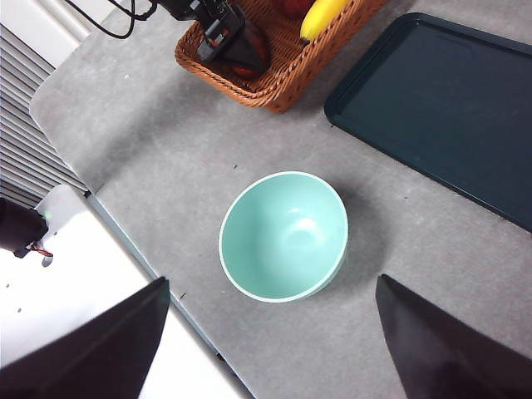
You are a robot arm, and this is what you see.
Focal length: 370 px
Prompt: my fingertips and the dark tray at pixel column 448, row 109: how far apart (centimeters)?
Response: Something like 32.1 centimeters.

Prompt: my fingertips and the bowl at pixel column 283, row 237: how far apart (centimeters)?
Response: Something like 24.7 centimeters.

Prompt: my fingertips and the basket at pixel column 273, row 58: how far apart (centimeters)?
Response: Something like 41.8 centimeters.

